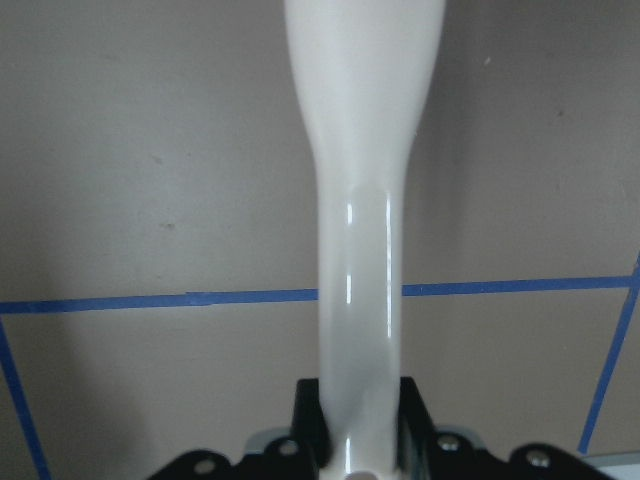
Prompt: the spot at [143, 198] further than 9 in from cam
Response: Yes

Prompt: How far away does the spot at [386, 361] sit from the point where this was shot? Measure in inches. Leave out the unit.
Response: 5.1

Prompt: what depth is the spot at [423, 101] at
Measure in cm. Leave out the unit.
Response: 12.6

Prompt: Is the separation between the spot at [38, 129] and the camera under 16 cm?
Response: No

